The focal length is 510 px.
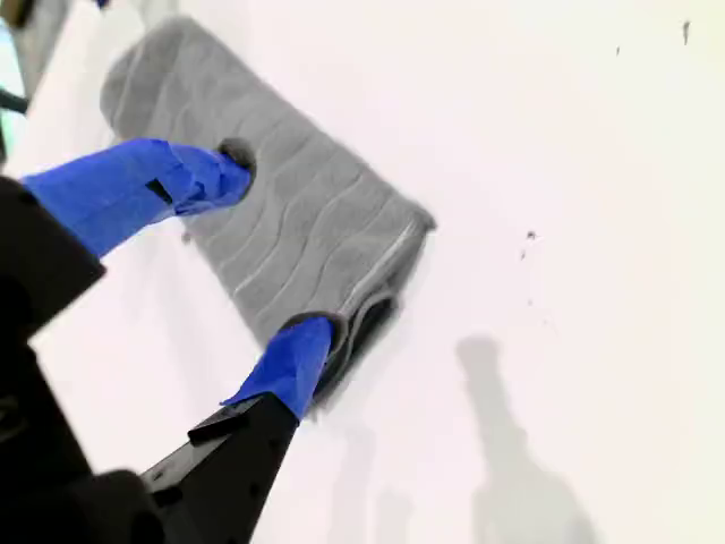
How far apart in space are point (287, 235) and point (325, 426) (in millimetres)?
110

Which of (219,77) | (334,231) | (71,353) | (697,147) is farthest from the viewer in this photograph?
(71,353)

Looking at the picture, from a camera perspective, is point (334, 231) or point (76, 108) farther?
point (76, 108)

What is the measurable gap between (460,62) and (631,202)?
4.14 inches

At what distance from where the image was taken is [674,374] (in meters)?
0.18

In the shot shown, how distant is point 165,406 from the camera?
0.39 m

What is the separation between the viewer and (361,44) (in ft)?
0.95

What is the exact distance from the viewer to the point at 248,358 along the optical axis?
0.33 metres

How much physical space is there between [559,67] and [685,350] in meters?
0.12

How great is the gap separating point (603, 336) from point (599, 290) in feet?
0.06

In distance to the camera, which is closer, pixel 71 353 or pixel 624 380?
pixel 624 380

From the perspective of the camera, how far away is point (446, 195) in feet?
0.81

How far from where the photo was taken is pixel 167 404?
38.9cm

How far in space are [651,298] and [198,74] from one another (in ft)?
1.10

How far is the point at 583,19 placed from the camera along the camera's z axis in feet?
0.67

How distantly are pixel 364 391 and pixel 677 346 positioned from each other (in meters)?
0.14

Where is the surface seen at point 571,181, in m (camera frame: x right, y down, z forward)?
(0.083, -0.036, 0.207)

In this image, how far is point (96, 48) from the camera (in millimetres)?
585

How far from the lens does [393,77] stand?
0.27 meters

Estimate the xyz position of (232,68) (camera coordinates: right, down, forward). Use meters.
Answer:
(-0.094, -0.143, 0.362)

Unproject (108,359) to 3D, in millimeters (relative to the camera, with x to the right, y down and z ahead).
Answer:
(-237, 81, 471)

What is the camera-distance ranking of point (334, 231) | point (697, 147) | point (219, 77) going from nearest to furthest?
point (697, 147)
point (334, 231)
point (219, 77)
